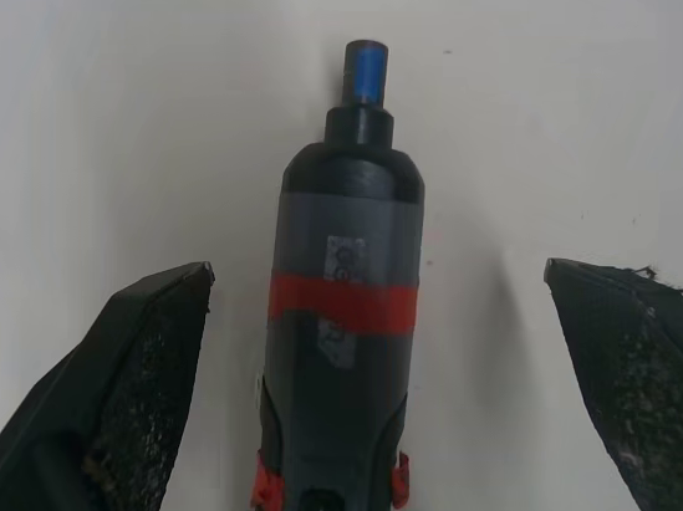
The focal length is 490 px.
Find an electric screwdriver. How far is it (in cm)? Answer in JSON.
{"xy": [342, 316], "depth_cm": 9.1}
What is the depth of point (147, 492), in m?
0.07
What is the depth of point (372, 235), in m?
0.09
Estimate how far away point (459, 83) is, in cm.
12.1
